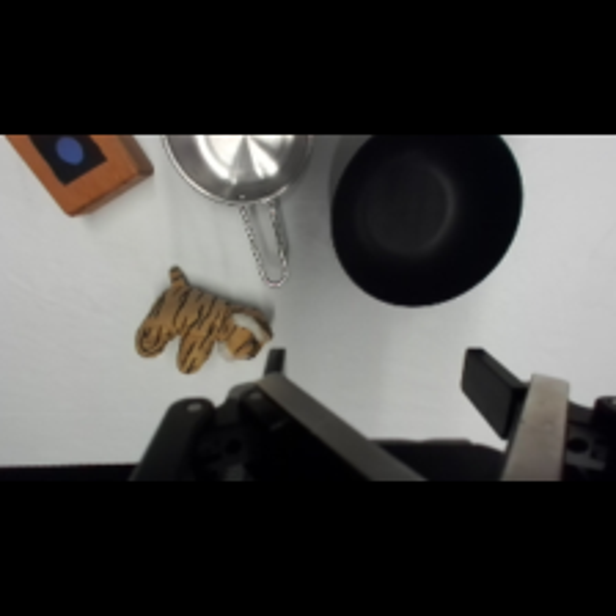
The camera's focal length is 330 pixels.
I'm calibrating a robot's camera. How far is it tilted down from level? Around 70°
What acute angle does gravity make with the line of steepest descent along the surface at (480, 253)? Around 20°
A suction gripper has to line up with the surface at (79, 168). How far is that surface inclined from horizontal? Around 1°
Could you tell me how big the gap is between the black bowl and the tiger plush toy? Around 4.0 inches
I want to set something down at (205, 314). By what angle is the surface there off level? Around 36°
